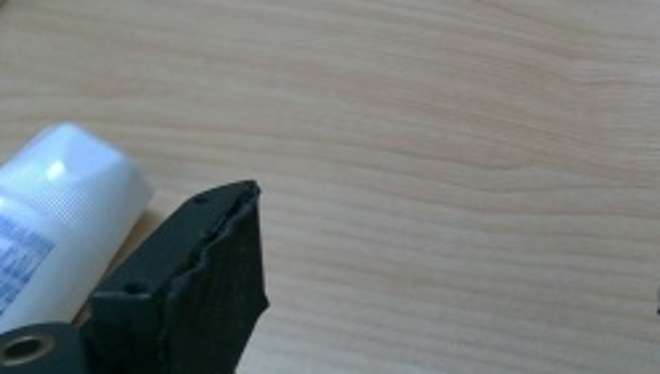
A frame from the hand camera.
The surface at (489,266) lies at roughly 16.9 cm from the camera.
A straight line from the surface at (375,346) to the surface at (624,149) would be 11.0 cm long.
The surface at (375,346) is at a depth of 16.0 cm.
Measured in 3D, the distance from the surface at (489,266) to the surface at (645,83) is 10.5 cm.
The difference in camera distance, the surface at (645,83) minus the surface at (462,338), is 5.0 cm.
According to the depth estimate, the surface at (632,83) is 20.9 cm from the camera.
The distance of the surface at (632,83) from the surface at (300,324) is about 15.3 cm.
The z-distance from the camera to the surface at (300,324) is 16.7 cm.
